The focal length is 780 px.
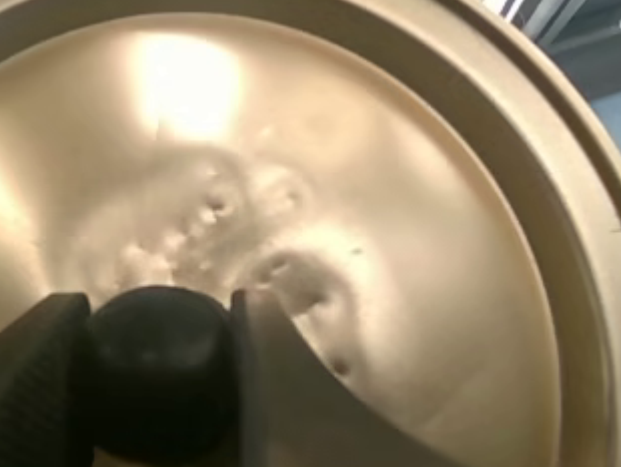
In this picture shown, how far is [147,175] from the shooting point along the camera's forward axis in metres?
0.144

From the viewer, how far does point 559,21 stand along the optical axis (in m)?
5.650

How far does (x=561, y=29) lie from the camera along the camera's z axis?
581.5 cm

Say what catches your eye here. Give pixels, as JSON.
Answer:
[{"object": "gold lid", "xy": [201, 121]}]

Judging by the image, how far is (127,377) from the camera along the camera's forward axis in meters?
0.118

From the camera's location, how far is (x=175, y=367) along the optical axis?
0.118m
